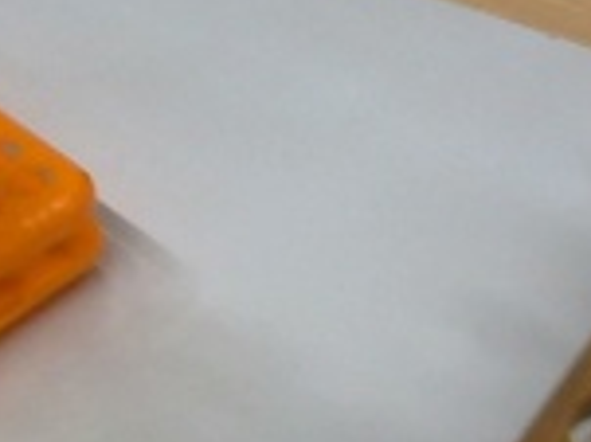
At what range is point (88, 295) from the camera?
1.047 feet

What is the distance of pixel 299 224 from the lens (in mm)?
341

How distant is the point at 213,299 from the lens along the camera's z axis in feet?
1.032

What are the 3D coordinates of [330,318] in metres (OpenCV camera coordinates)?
(0.012, 0.034, 0.304)

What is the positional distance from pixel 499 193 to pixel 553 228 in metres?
0.027

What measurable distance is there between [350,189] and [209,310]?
3.24 inches

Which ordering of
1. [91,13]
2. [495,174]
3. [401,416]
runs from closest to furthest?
[401,416], [495,174], [91,13]

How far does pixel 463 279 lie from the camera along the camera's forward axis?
314 millimetres

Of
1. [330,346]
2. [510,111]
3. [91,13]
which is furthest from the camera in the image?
[91,13]

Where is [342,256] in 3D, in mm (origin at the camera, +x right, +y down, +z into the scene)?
(18, 13, 326)

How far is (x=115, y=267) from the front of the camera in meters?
0.328

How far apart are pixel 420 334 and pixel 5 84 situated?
0.257 metres

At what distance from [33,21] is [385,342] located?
0.298 metres

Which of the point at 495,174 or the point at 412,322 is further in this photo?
the point at 495,174

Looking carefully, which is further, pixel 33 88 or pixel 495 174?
pixel 33 88

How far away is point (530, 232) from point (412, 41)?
145 mm

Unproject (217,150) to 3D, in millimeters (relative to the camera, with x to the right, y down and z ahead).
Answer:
(-35, -32, 379)

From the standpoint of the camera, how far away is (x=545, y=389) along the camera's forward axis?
0.911ft

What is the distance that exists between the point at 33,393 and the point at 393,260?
0.137 meters

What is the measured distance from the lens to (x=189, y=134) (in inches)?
15.28

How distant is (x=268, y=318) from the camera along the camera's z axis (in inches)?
12.04

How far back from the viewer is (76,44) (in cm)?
45.2
